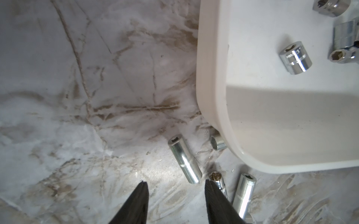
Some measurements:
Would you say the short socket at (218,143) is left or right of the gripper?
Right.

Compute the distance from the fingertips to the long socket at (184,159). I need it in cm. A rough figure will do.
3 centimetres.

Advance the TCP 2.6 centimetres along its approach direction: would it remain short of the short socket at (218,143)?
Yes.

